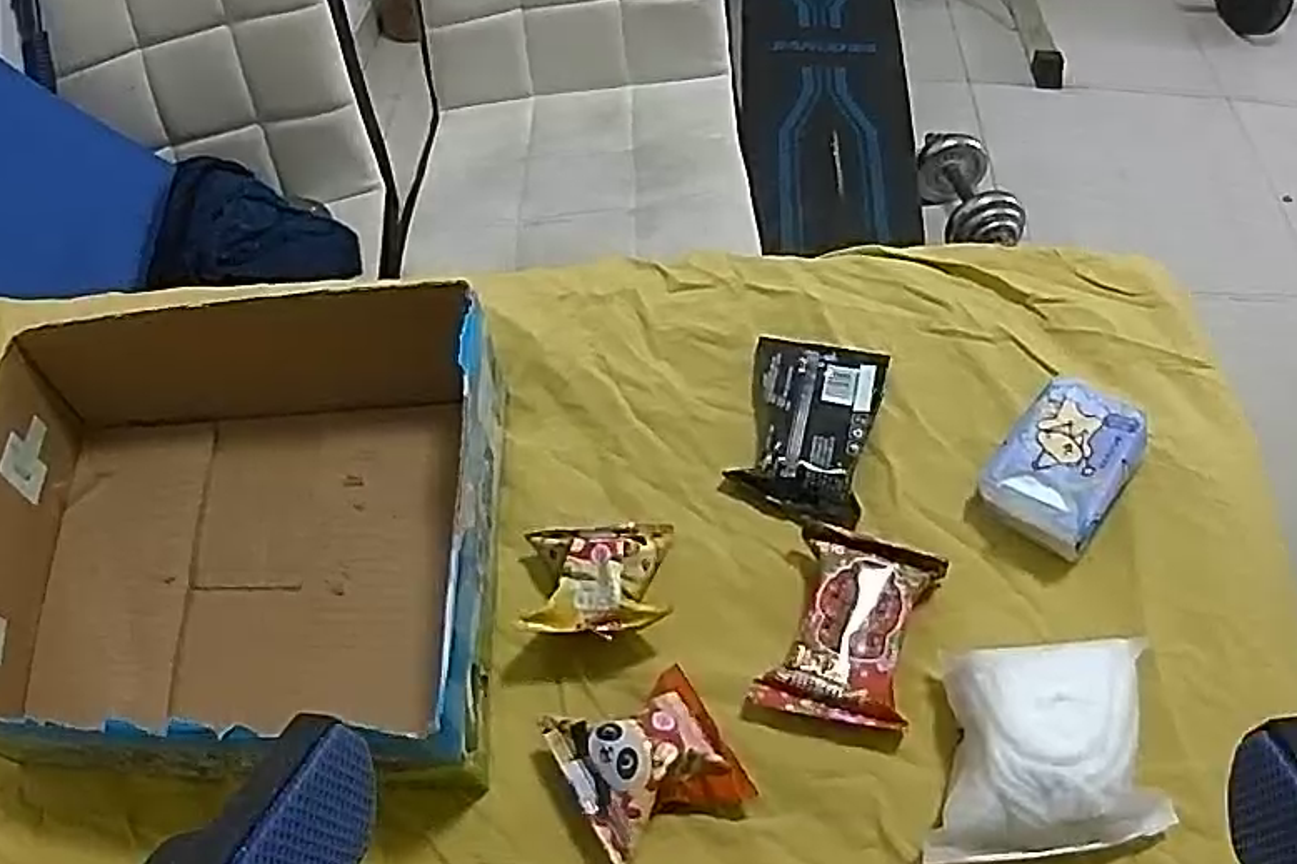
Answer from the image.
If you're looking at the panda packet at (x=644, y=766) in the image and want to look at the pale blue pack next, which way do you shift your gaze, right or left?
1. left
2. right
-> 2. right
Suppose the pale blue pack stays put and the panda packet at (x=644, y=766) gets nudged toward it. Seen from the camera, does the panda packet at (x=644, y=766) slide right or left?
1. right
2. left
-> 1. right
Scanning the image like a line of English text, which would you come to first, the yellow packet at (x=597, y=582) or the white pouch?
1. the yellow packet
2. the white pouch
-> 1. the yellow packet
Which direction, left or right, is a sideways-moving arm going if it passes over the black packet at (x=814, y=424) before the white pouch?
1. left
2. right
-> 2. right
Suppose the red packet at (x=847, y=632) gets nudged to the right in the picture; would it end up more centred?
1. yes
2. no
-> 2. no
